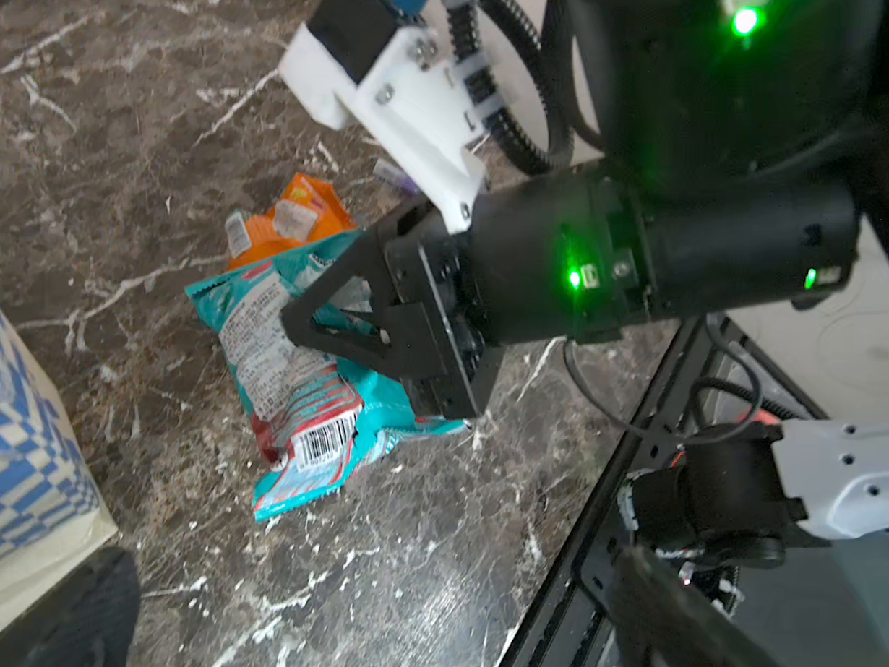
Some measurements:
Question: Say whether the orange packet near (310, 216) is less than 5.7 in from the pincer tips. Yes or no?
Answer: No.

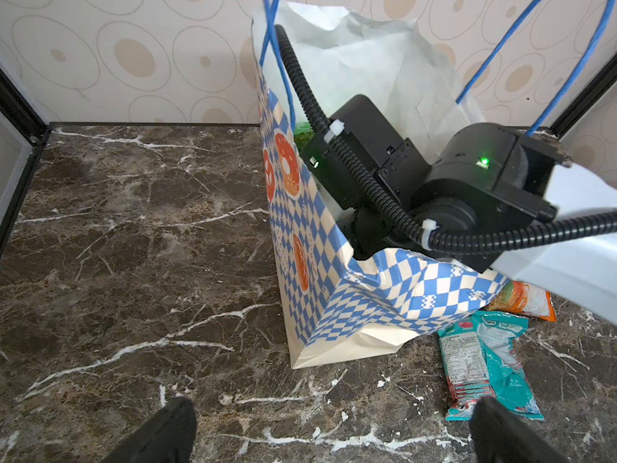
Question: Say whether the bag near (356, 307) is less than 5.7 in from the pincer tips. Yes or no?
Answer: Yes.

